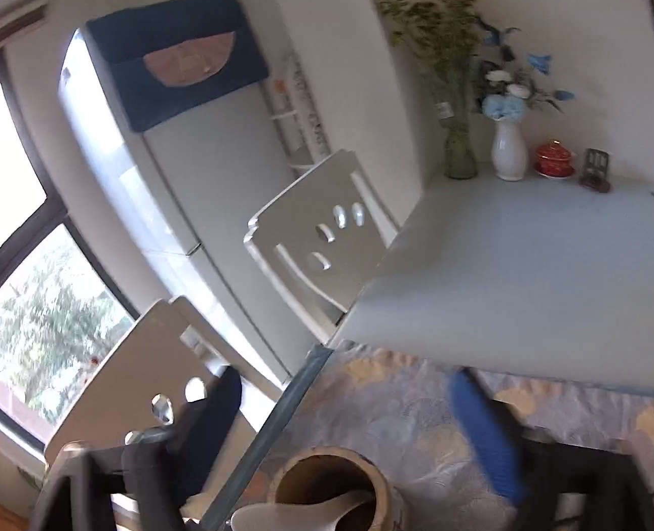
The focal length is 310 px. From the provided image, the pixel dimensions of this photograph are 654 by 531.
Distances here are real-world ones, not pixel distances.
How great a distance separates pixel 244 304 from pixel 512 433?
1039 millimetres

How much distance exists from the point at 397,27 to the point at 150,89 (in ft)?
2.072

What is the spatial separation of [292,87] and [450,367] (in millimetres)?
723

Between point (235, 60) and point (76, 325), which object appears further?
point (76, 325)

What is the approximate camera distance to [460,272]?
0.478 meters

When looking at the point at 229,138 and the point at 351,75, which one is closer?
the point at 351,75

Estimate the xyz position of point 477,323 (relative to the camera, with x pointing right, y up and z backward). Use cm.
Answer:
(20.6, -7.8, -38.7)

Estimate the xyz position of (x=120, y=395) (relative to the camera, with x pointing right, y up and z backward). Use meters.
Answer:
(-0.286, -0.169, -0.330)

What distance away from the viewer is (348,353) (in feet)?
1.355

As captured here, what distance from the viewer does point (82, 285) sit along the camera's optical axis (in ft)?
8.808

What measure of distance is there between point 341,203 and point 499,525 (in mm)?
625

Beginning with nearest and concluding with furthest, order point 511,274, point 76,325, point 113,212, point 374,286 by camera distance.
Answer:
1. point 511,274
2. point 374,286
3. point 113,212
4. point 76,325

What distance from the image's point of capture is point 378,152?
2.458 feet

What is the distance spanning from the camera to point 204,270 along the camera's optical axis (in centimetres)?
90.9

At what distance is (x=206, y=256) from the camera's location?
2.983ft

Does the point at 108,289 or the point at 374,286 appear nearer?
the point at 374,286

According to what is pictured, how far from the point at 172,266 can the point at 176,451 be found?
1.069m

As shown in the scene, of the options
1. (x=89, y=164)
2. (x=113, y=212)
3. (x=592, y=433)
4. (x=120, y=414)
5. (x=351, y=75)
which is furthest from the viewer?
(x=113, y=212)

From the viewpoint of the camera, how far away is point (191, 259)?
87.2 cm

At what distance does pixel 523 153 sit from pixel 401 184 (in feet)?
1.080

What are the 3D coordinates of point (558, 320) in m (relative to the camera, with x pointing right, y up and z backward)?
(0.314, -0.070, -0.336)

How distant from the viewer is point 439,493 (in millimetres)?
232

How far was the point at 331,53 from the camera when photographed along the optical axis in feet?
2.046
